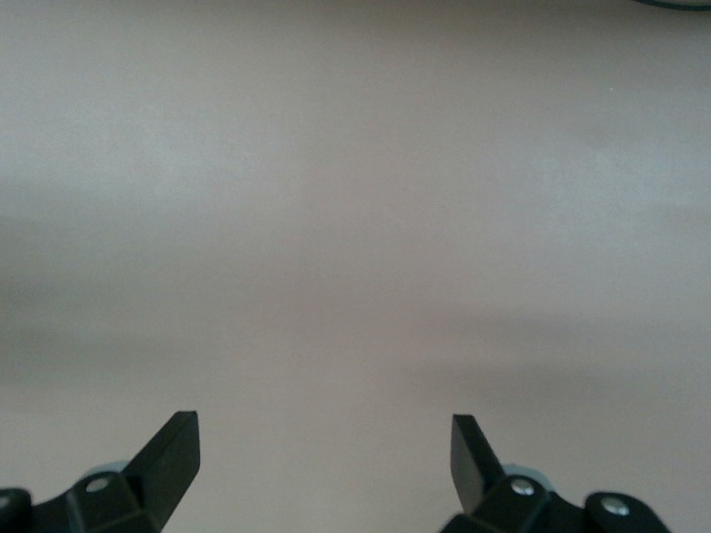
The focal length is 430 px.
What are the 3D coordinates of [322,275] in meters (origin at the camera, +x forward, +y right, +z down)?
(0.536, -0.044, 0.010)

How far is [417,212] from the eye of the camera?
52.9 cm

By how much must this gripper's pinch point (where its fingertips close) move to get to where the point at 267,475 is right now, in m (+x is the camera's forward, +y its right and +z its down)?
(0.399, -0.109, 0.214)

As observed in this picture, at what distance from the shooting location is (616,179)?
0.524 m

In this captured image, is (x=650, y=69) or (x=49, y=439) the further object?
(x=49, y=439)

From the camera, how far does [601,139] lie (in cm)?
51.9

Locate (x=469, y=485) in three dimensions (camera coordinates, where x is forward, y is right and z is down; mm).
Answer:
(125, 33, 64)

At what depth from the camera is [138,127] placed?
1.699ft

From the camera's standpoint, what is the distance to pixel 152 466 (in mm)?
116

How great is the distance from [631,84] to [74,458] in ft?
2.774

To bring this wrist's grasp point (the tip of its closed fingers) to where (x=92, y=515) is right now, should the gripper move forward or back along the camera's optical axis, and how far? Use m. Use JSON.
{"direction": "back", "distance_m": 0.068}

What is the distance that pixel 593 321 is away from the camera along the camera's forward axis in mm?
542

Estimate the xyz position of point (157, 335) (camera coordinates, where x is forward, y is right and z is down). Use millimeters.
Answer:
(544, -256, 86)

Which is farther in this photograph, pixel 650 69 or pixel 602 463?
pixel 602 463

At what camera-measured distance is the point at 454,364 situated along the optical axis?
54.8 centimetres

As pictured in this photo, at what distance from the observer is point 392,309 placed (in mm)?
541

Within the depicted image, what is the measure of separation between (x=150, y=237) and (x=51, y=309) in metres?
0.160

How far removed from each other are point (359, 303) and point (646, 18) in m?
0.482

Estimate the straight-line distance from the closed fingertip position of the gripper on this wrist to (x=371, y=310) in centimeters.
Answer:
37.8

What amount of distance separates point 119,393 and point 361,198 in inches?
15.74

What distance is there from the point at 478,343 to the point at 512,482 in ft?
1.493

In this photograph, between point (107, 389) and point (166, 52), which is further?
point (107, 389)

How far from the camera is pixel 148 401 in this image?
55.2 cm

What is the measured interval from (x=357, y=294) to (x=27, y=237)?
0.418 metres

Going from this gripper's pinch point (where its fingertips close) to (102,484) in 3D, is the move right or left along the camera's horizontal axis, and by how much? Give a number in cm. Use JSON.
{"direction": "left", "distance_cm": 5.2}
